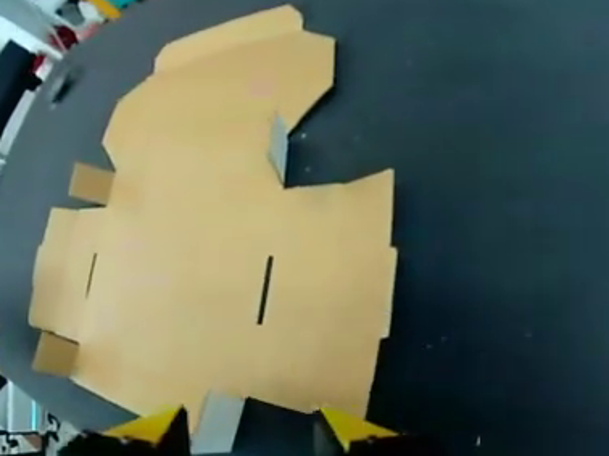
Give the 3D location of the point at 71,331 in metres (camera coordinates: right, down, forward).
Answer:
(-0.230, 0.097, 0.265)

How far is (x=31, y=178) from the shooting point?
1.390 ft

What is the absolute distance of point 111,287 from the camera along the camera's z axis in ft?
0.861

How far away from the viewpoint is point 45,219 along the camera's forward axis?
0.354 metres

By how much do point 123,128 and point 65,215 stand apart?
11.9 cm

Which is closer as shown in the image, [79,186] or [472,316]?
[472,316]

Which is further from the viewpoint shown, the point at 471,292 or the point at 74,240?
the point at 74,240

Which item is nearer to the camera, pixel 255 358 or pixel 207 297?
pixel 255 358

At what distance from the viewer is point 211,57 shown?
1.060 feet

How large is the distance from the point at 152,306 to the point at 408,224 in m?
0.197

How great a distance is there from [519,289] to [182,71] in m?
0.369

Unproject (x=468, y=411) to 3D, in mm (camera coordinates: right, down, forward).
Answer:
(94, 93, 149)

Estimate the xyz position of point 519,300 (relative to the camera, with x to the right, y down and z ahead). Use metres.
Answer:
(0.124, 0.034, 0.161)

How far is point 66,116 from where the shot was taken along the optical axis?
17.23 inches

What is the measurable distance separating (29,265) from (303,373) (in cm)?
40.0

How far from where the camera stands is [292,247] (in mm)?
216

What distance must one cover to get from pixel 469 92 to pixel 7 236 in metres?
0.650

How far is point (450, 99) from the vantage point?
0.216 m

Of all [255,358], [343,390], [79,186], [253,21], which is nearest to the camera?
[343,390]

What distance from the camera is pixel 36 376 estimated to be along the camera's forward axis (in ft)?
0.894

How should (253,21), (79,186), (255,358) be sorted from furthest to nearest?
(253,21) > (79,186) > (255,358)

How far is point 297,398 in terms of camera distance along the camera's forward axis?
0.587 feet

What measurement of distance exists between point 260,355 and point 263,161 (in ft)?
0.451
